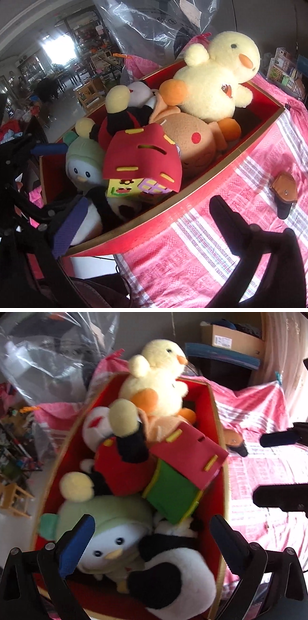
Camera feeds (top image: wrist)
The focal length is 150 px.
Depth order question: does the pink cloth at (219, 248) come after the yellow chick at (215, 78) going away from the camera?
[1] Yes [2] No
[1] Yes

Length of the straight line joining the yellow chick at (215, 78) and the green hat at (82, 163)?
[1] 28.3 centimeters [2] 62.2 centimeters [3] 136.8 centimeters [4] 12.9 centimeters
[1] 28.3 centimeters

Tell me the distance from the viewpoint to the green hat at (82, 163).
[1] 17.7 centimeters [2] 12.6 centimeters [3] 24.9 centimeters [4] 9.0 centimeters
[3] 24.9 centimeters

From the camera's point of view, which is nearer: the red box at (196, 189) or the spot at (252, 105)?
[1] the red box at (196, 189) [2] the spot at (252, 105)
[1] the red box at (196, 189)

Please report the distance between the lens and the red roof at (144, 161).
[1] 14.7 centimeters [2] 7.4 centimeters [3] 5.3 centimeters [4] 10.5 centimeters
[1] 14.7 centimeters

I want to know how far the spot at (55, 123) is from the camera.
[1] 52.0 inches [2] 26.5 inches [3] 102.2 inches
[3] 102.2 inches

